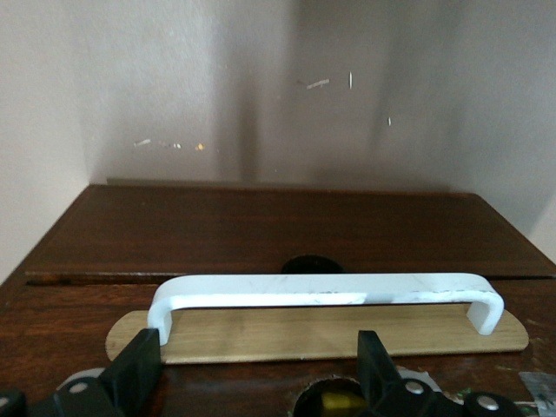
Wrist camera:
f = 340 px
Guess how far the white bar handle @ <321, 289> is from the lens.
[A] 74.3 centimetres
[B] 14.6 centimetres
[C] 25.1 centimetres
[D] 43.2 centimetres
B
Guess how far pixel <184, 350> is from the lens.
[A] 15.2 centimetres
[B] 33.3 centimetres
A
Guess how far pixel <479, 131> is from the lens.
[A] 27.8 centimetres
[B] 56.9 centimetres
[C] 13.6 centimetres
A
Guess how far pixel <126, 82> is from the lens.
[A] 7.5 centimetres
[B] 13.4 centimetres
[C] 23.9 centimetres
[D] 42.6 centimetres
C
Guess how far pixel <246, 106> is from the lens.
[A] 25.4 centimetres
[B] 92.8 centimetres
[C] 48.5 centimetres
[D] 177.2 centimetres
A
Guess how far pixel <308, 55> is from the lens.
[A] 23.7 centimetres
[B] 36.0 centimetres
A
